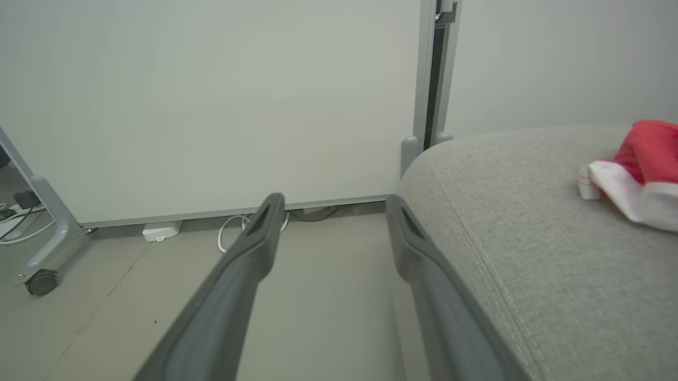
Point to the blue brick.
Not visible.
In this picture, how far from the camera is pixel (155,207)? Write numbers in words.
Twenty-eight inches.
What's the depth to the grey seat at pixel (529,238)? Write numbers in words.
Seven inches.
